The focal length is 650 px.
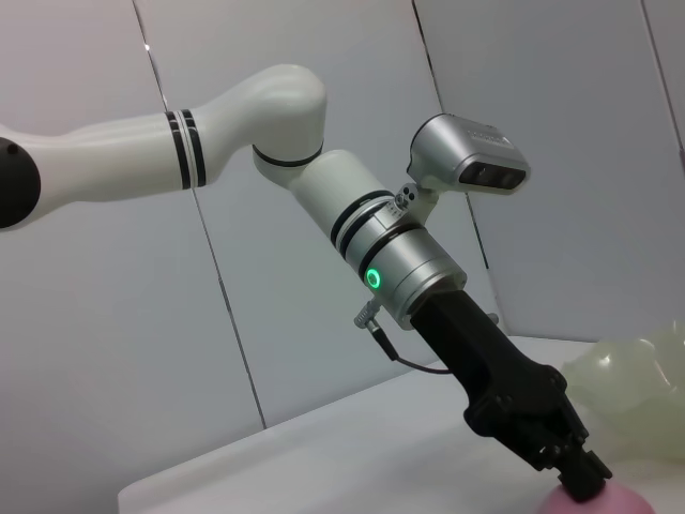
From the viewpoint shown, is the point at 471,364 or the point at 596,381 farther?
the point at 596,381

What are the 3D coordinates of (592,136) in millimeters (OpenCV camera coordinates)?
(274, -138, 738)

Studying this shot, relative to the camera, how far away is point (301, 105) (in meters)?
0.48

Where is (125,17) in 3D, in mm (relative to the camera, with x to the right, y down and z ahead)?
(-299, -322, 874)

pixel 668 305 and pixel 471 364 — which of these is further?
pixel 668 305

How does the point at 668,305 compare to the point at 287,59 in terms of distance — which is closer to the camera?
the point at 668,305

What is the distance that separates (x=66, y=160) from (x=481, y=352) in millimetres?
307

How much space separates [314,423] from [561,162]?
458 mm

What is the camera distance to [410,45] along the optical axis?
989 mm

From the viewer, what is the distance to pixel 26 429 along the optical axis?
83.0cm

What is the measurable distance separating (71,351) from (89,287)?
0.09m

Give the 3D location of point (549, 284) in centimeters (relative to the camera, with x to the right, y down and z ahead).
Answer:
(27.3, 3.5, 88.7)

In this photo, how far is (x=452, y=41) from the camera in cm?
93.1

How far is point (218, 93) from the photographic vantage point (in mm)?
907

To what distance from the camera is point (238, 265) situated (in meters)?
0.91

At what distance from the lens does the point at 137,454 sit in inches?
34.24

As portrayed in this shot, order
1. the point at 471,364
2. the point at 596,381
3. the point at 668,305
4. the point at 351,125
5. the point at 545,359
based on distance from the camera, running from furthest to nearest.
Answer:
the point at 351,125 > the point at 545,359 > the point at 668,305 > the point at 596,381 > the point at 471,364

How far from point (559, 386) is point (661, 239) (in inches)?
13.62

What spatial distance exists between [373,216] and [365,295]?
0.48 metres

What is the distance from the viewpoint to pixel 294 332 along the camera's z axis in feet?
3.06

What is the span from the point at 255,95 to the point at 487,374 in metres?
0.26

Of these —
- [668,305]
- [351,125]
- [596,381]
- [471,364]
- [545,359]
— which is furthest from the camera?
[351,125]

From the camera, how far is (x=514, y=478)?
526 mm
